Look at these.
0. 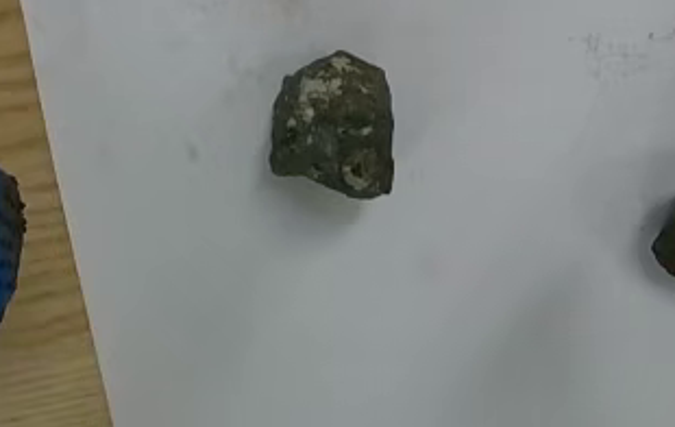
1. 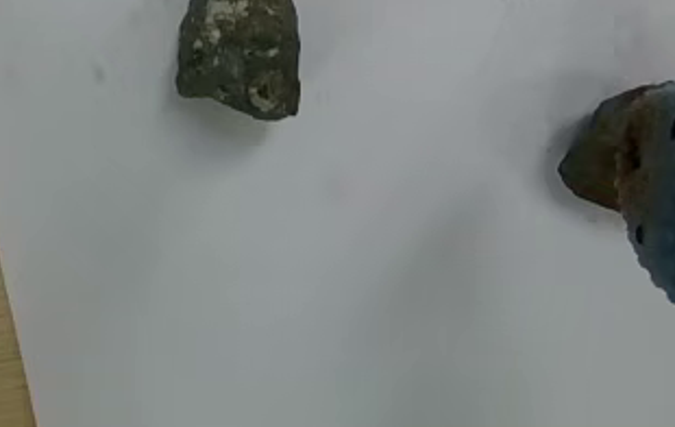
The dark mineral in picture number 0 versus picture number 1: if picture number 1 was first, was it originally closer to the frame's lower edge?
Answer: no
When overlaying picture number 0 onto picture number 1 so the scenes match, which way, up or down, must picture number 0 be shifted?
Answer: up
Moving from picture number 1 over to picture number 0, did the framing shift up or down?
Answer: up
